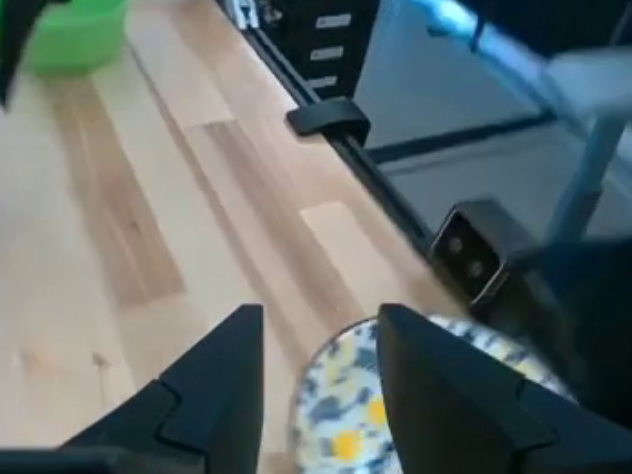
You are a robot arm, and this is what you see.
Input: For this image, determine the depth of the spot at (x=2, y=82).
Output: 29.1 centimeters
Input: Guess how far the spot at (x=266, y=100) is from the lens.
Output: 45.6 centimeters
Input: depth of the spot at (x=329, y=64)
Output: 73.7 centimeters
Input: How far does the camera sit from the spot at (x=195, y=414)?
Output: 6.4 centimeters
